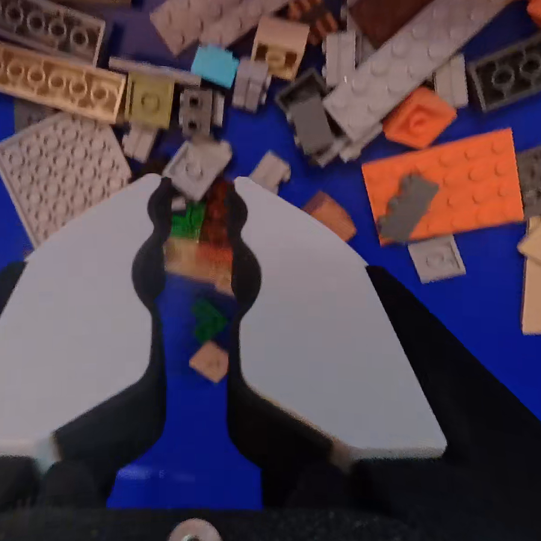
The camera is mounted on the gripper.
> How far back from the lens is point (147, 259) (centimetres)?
9.6 centimetres
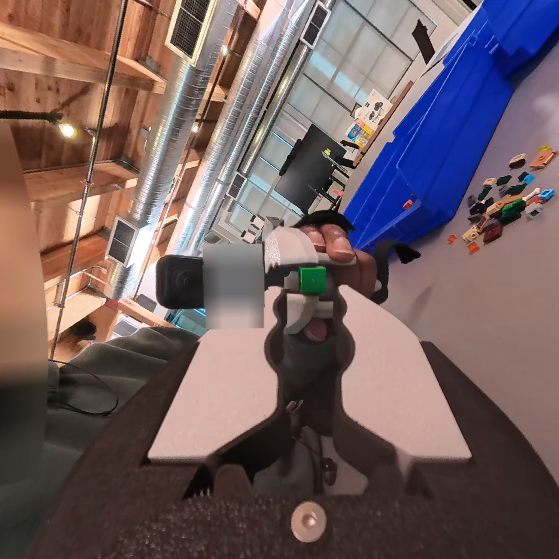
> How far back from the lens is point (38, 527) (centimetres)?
20.4 centimetres
